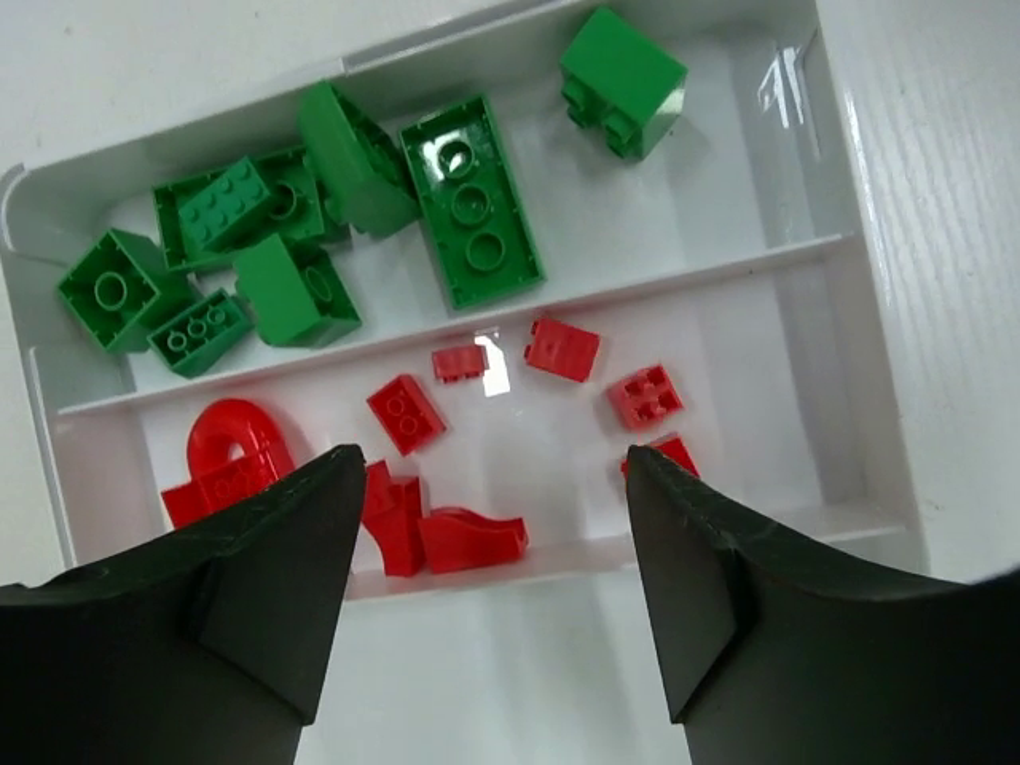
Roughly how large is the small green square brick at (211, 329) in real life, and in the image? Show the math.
Physical size ≈ 3.3 cm
Opposite edges: (164, 361), (242, 308)
Apparent size = √((242 - 164)² + (361 - 308)²) = 94 px
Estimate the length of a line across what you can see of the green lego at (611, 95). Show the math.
Physical size ≈ 3.1 cm
Opposite edges: (588, 127), (652, 41)
Apparent size = √((652 - 588)² + (127 - 41)²) = 107 px
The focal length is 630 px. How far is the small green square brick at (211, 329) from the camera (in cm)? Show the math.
Distance = focal length · physical size / apparent size = 630 · 3.3 / 94 = 22.1 cm
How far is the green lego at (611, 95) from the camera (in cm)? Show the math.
Distance = focal length · physical size / apparent size = 630 · 3.1 / 107 = 18.3 cm
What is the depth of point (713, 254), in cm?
20.0
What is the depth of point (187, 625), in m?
0.072
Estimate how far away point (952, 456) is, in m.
0.193
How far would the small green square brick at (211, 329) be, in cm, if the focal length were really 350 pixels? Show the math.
Distance = focal length · physical size / apparent size = 350 · 3.3 / 94 = 12.3 cm
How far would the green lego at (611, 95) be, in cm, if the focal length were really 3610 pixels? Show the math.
Distance = focal length · physical size / apparent size = 3610 · 3.1 / 107 = 104.6 cm
